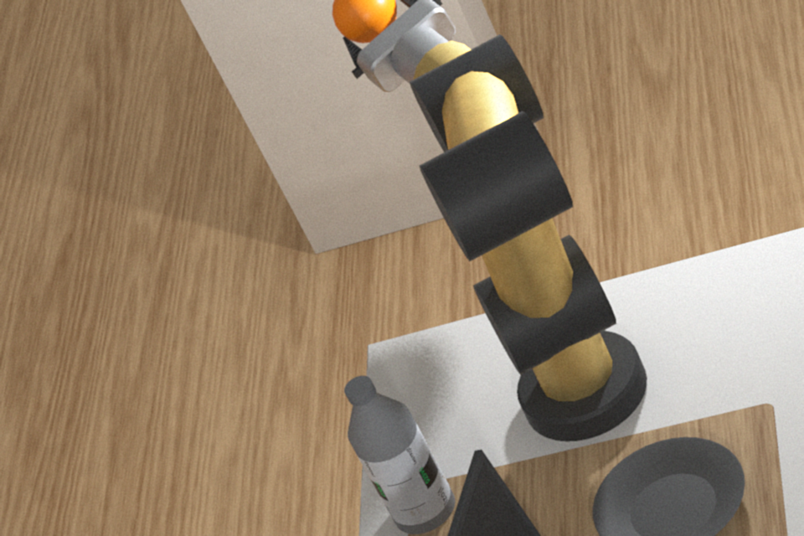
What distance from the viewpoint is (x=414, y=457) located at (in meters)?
2.456

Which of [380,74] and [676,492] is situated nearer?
[676,492]

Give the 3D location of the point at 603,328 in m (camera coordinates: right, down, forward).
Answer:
(0.207, 0.062, 2.478)

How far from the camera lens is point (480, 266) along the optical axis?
3795mm

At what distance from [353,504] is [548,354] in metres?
1.093

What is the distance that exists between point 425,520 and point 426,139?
1.389m

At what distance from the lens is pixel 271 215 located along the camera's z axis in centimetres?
410.1

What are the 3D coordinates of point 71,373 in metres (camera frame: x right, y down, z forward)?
(-0.546, 0.174, 3.985)

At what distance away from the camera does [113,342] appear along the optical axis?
4.004m

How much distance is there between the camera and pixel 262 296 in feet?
12.950

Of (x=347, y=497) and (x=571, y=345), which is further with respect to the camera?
(x=347, y=497)

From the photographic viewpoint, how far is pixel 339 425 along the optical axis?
143.44 inches

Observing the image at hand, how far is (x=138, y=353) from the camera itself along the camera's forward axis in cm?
395.8

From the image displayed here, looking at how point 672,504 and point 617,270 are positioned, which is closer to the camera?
point 672,504

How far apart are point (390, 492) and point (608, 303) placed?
0.296 metres

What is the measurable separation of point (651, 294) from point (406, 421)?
0.366m

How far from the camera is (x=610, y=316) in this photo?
2461mm
